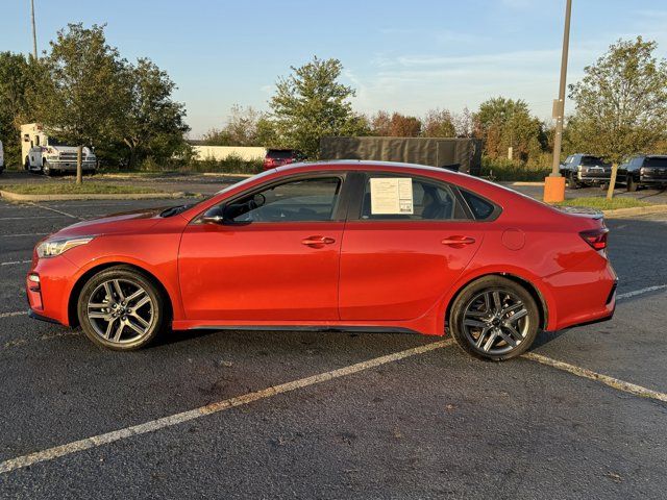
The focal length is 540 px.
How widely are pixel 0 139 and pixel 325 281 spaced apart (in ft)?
146

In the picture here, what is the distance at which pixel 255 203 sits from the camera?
443 centimetres

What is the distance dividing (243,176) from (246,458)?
34818mm

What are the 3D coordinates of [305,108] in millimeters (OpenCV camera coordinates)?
(-1809, -9249, 35562)

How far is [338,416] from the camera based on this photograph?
339 cm

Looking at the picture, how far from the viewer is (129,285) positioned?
430 centimetres

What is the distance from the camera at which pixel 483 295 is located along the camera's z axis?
4227mm

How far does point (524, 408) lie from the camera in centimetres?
354

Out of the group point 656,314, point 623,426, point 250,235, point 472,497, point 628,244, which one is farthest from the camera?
point 628,244

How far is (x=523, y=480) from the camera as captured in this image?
2.75 metres

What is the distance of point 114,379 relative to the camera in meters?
3.85

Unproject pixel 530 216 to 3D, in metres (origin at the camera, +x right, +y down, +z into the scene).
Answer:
(1.55, -0.27, 4.27)

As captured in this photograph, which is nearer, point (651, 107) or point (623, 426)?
point (623, 426)

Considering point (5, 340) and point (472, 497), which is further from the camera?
point (5, 340)

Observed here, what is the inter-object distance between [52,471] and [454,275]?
9.50ft

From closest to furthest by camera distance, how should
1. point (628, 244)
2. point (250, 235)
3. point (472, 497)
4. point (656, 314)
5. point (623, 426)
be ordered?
point (472, 497), point (623, 426), point (250, 235), point (656, 314), point (628, 244)

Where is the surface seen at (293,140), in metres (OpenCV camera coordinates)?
(-2.67, -7.33, 36.19)

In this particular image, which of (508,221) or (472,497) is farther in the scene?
(508,221)

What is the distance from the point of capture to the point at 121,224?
4.37m

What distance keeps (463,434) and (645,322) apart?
10.7ft

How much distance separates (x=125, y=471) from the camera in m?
2.76

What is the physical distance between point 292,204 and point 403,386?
1667 mm

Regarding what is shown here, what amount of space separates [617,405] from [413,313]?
1511 millimetres
